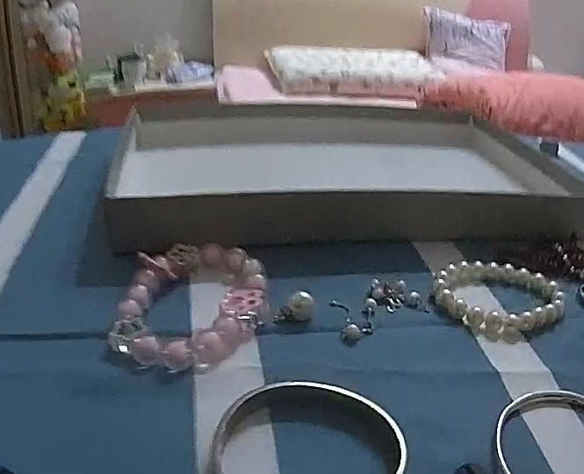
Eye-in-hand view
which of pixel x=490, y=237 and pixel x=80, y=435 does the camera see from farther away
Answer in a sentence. My answer is pixel x=490, y=237.
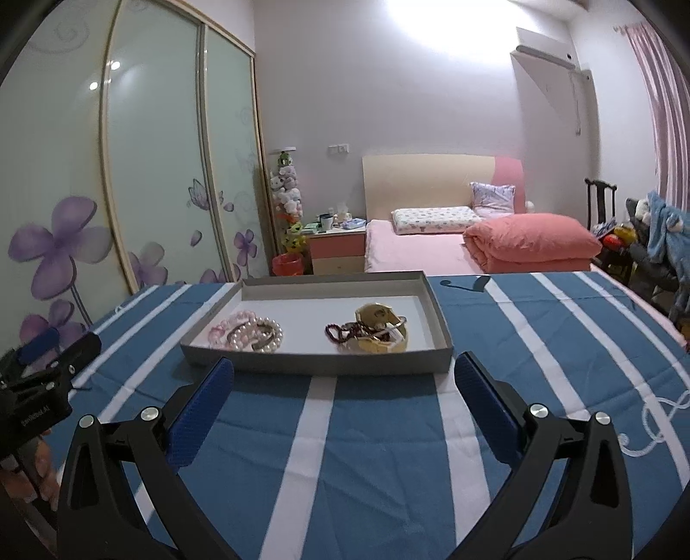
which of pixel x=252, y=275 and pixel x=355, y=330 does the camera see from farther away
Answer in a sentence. My answer is pixel x=252, y=275.
